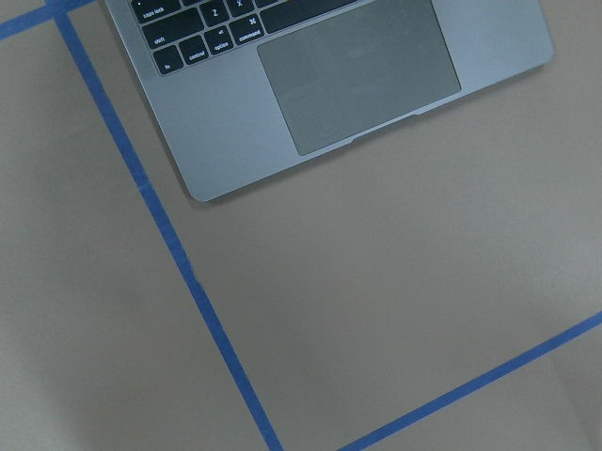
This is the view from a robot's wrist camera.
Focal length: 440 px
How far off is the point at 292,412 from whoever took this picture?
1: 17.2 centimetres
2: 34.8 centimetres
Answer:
2: 34.8 centimetres
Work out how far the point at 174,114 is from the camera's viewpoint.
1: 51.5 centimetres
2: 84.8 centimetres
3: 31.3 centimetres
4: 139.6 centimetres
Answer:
3: 31.3 centimetres
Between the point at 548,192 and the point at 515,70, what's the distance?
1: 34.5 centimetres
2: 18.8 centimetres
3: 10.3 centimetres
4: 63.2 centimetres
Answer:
3: 10.3 centimetres
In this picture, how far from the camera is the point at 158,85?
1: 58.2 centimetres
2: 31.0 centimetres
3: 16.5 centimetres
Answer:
2: 31.0 centimetres
